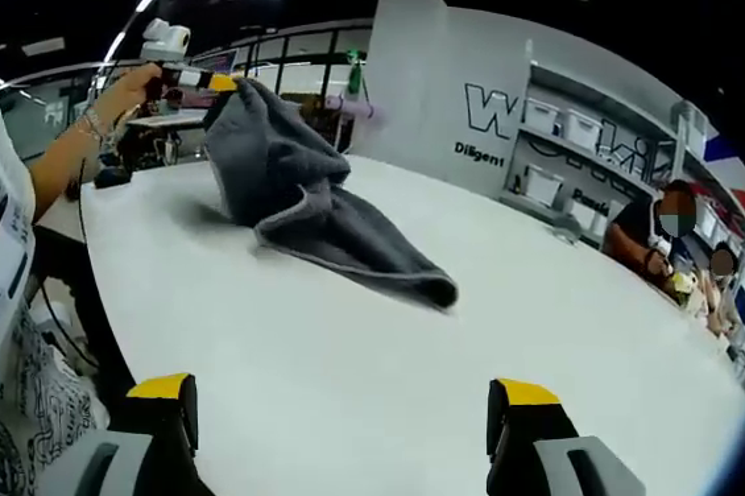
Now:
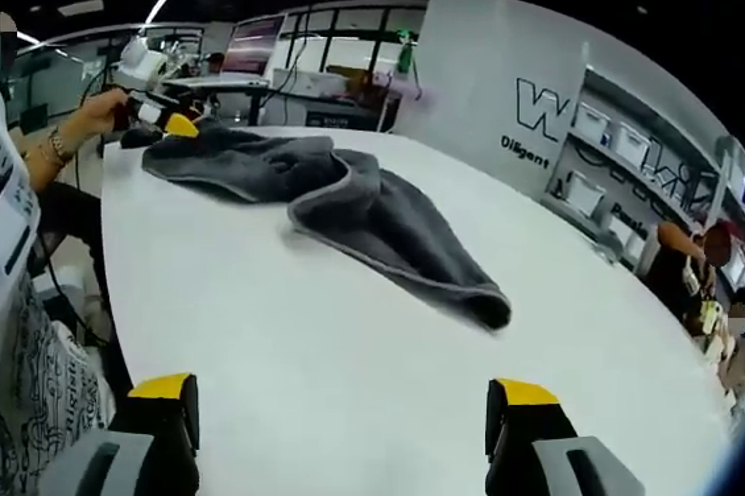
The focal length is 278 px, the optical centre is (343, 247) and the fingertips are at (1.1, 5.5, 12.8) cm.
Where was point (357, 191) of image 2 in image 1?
[313, 210]
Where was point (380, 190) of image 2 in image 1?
[332, 206]
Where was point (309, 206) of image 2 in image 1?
[273, 225]
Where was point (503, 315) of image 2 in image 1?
[450, 294]
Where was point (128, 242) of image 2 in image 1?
[116, 265]
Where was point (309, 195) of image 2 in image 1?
[272, 218]
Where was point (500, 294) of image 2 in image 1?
[445, 276]
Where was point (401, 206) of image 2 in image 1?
[350, 216]
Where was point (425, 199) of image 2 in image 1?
[373, 209]
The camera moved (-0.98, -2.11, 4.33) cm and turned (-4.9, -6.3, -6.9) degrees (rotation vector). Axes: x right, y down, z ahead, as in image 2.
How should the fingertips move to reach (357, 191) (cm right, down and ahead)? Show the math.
Same point in image 1: (313, 210)
Lens distortion: small
With the camera's turn undone = (313, 210) rotated by (4.9, 6.3, 6.9) degrees = (350, 184)
Shift in x = 350 - 357 = -7 px, too small to triangulate
Depth by eye: about 26.8 cm
Right of the camera = (x - centre x) * depth / focal length = (357 - 343) * 26.8 / 278 = 1.3 cm
Down from the camera = (y - centre y) * depth / focal length = (191 - 247) * 26.8 / 278 = -5.4 cm
Offset = (right, down, depth) - fingertips = (1.3, -5.4, 26.8) - (1.1, 5.5, 12.8) = (0.2, -10.9, 14.0) cm
Between the fingers? no
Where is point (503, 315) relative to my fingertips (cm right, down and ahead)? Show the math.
Same point in image 1: (450, 294)
Lens distortion: too large to triangulate
Depth by eye: about 23.0 cm
Right of the camera: about 15.3 cm
Down from the camera: about 6.6 cm
Offset = (right, down, depth) - fingertips = (15.3, 6.6, 23.0) - (1.1, 5.5, 12.8) = (14.2, 1.1, 10.2) cm
Between the fingers? no
